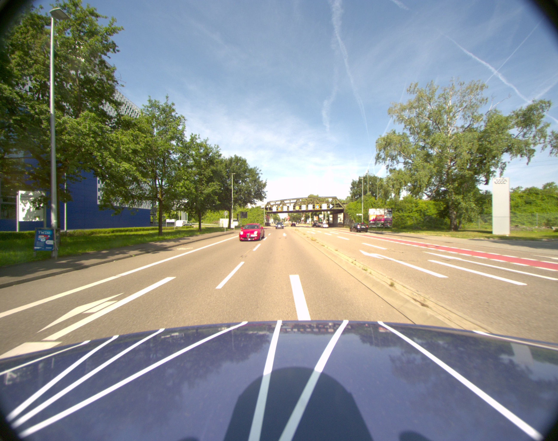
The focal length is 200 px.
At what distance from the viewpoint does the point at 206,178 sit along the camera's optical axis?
29.3 m

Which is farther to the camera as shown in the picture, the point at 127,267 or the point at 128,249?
the point at 128,249

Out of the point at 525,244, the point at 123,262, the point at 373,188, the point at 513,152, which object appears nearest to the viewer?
the point at 123,262

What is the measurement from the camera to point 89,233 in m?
20.8

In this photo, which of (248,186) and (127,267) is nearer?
(127,267)

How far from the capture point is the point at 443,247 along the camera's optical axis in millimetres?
12916

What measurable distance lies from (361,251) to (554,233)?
22822 mm

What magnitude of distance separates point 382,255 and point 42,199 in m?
23.2

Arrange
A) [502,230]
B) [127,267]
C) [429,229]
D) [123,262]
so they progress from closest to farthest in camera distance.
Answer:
[127,267] → [123,262] → [502,230] → [429,229]

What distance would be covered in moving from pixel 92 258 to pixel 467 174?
1236 inches

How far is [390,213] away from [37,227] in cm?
5496

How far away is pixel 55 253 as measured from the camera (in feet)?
25.8

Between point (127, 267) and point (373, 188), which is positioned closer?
point (127, 267)

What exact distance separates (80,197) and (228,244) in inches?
1438

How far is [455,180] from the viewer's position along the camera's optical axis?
72.9ft

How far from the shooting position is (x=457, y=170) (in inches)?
904

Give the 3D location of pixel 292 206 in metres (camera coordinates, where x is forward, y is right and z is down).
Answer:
(61.05, 4.00, -4.97)

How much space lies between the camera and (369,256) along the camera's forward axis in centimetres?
891

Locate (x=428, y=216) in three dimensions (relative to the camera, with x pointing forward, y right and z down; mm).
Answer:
(36747, 27888, -1217)

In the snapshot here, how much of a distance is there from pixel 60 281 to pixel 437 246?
62.4 ft

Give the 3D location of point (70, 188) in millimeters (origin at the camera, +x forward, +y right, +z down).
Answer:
(13963, -14920, -2413)

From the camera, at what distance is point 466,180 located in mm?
22292

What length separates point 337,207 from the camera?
54.6m
